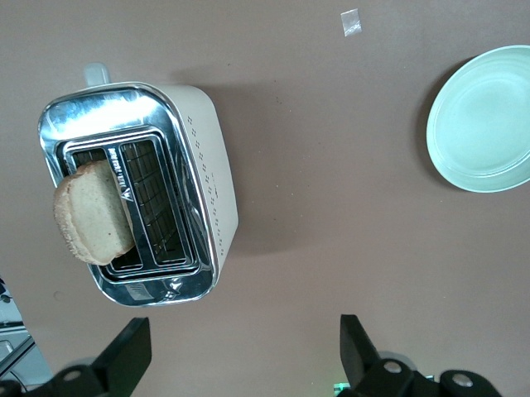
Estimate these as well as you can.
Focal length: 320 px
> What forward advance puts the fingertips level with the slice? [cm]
15.7 centimetres
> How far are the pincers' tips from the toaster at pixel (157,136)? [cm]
21.6 centimetres
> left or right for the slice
Left
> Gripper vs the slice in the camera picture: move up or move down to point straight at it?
Up
